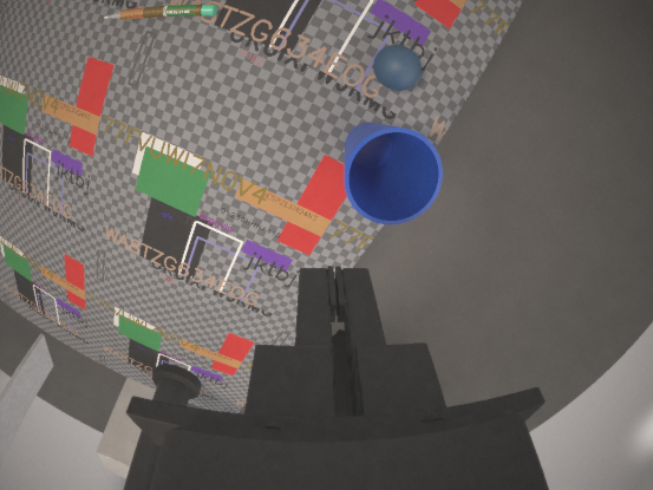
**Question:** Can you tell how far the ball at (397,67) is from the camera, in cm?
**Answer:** 19.3

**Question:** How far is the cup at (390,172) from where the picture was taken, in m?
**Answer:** 0.252

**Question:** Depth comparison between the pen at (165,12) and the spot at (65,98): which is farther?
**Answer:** spot at (65,98)

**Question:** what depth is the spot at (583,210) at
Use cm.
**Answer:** 115.4

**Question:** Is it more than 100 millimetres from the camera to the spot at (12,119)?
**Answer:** Yes

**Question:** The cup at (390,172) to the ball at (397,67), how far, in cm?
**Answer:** 9.1

